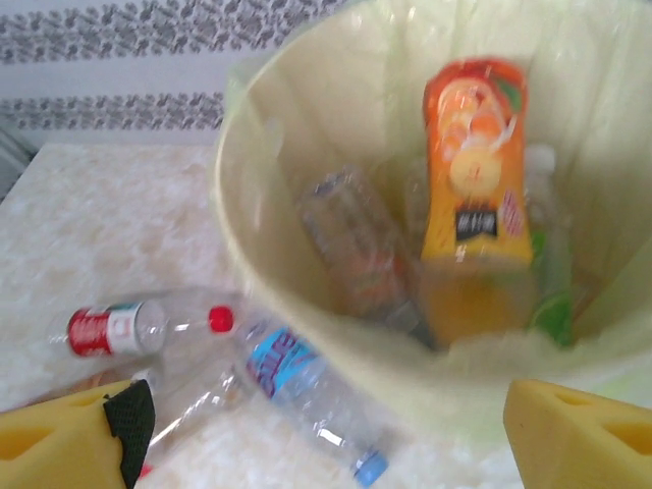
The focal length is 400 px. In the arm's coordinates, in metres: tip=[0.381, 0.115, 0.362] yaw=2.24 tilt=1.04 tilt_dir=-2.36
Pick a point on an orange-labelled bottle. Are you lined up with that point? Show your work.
Orange-labelled bottle: pixel (474, 195)
Going straight down, the gripper lands at: (401, 481)
Error right in the picture ≈ 0.067 m
Error up in the picture ≈ 0.128 m
Picture right, in the arm's axes = (cos(yaw), sin(yaw)) = (cos(2.24), sin(2.24)) = (-0.620, 0.784)
Picture up, in the arm's axes = (-sin(yaw), cos(yaw)) = (-0.784, -0.620)
Move = error right × picture right + error up × picture up = 0.067 × (-0.620, 0.784) + 0.128 × (-0.784, -0.620) = (-0.142, -0.027) m
Target = tip + move = (0.381, 0.115) + (-0.142, -0.027) = (0.239, 0.088) m
Length of the move = √((-0.142)² + (-0.027)²) = 0.145 m
Lined up (within 0.02 m)? 0.145 ≥ 0.02, so no
